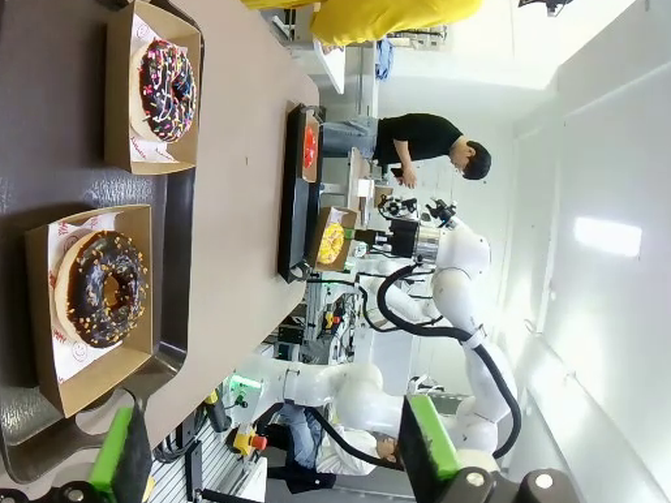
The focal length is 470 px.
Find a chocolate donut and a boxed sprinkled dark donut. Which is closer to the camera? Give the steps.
Chocolate donut: pixel (104, 254), depth ≈ 34.1 cm
Boxed sprinkled dark donut: pixel (154, 48), depth ≈ 37.8 cm
Compare the depths: 34.1 < 37.8
Closer: chocolate donut
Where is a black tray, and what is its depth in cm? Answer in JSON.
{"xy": [43, 172], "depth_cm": 31.1}
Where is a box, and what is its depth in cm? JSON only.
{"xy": [128, 30], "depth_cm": 32.9}
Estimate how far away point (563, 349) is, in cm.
325.3
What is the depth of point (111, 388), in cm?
40.6
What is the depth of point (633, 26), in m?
2.198
